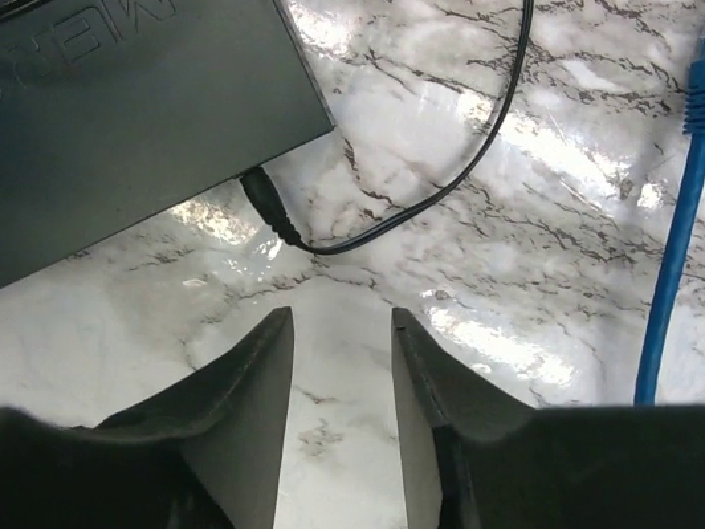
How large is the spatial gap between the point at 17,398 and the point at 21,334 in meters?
0.027

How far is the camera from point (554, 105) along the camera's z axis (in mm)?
161

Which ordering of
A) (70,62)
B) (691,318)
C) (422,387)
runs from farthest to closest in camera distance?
(691,318) → (70,62) → (422,387)

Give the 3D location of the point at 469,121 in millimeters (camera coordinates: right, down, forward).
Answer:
(37, -45, 163)

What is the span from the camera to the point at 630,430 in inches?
1.29

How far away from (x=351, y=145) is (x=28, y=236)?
3.91 inches

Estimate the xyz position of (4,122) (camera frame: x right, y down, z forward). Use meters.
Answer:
(-0.095, -0.039, 0.141)

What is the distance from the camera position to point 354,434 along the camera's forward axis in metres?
0.198

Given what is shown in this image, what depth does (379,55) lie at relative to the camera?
0.517 ft

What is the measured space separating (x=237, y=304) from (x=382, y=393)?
0.203ft

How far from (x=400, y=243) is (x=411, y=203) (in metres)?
0.014

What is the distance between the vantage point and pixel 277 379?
4.85 inches

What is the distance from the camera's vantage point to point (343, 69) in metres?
0.159

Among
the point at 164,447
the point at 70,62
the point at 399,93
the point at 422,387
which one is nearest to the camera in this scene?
the point at 164,447

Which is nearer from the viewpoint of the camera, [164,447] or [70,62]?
[164,447]

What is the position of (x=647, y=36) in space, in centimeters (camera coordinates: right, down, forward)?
(9.0, -7.0, 15.4)

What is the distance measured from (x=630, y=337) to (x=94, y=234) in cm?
18.1

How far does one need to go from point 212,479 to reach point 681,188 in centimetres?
15.2

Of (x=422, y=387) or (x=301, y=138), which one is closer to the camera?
(x=422, y=387)

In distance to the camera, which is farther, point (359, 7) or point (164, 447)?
point (359, 7)

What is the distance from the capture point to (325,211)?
173 millimetres

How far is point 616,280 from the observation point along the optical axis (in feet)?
0.584

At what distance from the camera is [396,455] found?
0.659 ft
